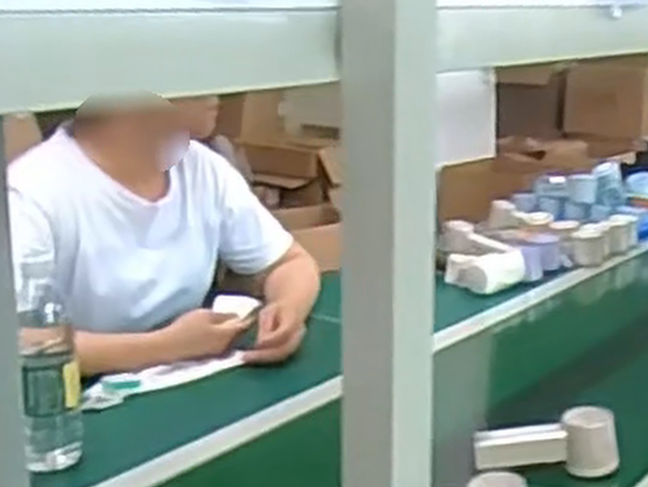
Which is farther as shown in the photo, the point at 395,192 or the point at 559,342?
the point at 559,342

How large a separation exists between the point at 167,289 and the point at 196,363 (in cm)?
18.1

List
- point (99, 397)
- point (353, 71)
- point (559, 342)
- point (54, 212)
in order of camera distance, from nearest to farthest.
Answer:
1. point (353, 71)
2. point (99, 397)
3. point (54, 212)
4. point (559, 342)

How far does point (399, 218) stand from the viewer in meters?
0.578

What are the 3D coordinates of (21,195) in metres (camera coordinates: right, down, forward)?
(-0.373, -0.060, 1.305)

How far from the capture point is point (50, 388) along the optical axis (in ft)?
3.402

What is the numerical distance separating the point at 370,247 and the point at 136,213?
0.917m

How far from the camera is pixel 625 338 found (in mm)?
1798

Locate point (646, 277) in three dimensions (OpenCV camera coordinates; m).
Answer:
(0.665, 0.070, 2.100)

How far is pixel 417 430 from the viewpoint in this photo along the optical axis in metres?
0.620

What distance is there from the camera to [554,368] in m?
1.720

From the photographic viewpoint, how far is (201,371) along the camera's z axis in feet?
4.425

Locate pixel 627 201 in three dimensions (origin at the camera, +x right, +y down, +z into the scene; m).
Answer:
(0.612, -0.084, 2.049)

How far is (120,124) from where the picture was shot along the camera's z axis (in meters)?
1.421

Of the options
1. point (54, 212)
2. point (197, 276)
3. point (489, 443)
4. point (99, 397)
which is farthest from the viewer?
point (197, 276)

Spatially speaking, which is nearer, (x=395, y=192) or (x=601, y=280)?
(x=395, y=192)

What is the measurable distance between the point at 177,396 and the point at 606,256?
34.72 inches

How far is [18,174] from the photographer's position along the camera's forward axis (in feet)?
4.308

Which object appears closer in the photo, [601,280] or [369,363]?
[369,363]

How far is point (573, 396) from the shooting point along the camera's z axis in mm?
1732

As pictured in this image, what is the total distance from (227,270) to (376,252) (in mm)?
1018

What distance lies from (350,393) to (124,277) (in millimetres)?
881

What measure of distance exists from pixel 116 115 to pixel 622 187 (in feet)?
3.569
